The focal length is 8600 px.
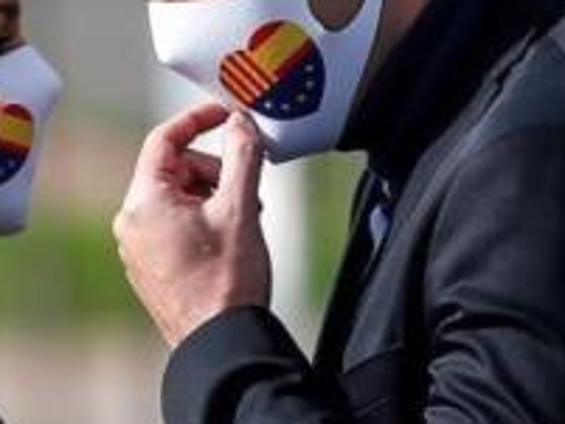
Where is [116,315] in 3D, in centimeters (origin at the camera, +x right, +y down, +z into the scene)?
(-120, 76, 6247)

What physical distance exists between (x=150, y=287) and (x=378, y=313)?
0.71 ft

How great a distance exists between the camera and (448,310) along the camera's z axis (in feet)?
19.0

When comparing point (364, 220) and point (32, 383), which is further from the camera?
point (32, 383)

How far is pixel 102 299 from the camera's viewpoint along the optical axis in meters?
65.1

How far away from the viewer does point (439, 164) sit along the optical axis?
19.6ft

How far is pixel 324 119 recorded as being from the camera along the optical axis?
620 cm

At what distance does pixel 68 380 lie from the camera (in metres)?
51.5

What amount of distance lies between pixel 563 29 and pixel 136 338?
51.1 metres

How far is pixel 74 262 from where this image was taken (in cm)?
6990

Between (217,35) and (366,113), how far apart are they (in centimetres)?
13

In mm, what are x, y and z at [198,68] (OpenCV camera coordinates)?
(-61, -104, 6252)

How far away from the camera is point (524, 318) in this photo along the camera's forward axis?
5673 mm

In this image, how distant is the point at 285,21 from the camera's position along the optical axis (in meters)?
6.11

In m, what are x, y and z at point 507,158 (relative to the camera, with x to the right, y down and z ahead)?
(0.15, -0.04, 5.80)

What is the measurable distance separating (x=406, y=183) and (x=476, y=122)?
171 mm

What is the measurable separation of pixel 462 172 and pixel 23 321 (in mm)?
52043

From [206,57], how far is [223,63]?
0.02 meters

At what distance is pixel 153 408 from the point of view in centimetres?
4681

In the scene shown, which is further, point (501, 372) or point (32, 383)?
point (32, 383)
